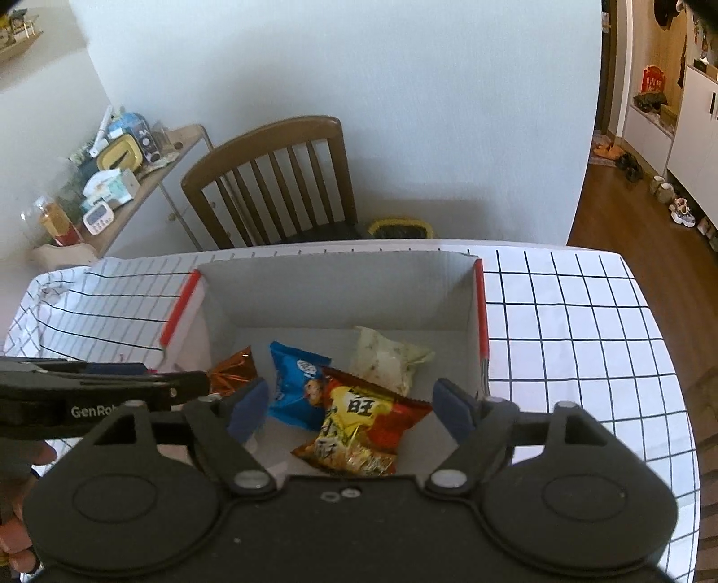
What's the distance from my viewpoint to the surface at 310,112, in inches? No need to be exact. About 35 in.
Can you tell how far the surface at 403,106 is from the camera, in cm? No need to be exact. About 85 cm.
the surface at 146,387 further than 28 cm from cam No.
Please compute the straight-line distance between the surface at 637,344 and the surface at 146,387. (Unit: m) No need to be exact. About 0.45 m.
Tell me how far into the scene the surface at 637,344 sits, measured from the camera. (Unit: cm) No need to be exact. About 28 cm.
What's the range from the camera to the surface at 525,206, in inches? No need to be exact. About 42 in.
